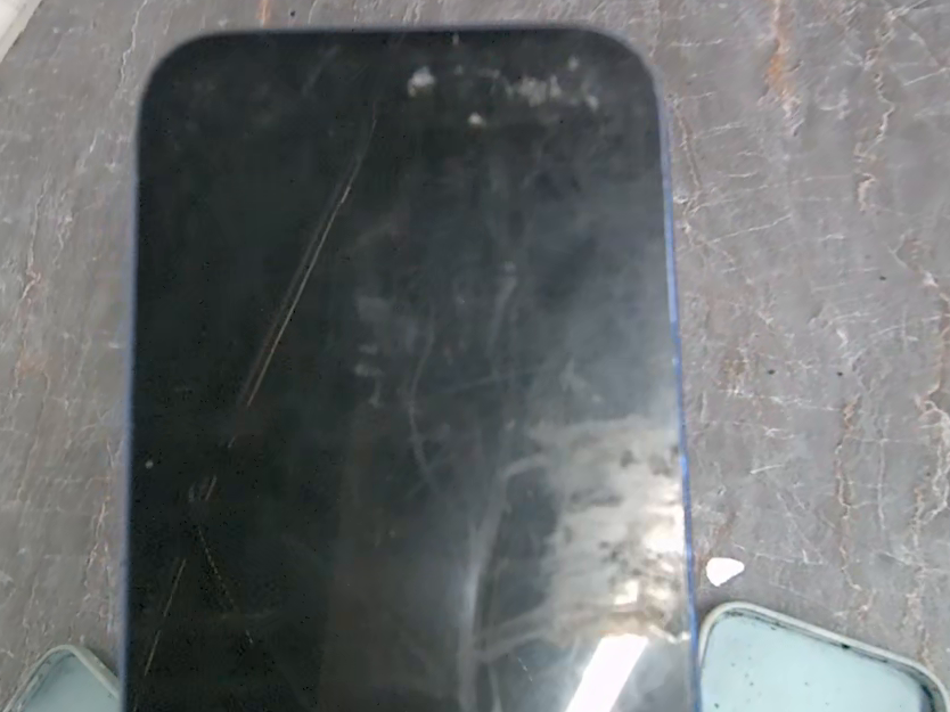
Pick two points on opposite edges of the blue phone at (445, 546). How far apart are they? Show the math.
True span ≈ 6.7 cm
Edge pixels: (127, 546), (687, 546)
Span in the image = 687 - 127 = 560 px
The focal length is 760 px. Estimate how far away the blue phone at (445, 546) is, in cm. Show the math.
Depth = focal length × true span / span in the image = 760 × 6.7 / 560 = 9.1 cm
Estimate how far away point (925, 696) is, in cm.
24.3
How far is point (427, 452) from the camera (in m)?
0.093
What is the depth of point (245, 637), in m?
0.089
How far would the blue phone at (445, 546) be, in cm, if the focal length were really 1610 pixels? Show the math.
Depth = focal length × true span / span in the image = 1610 × 6.7 / 560 = 19.3 cm
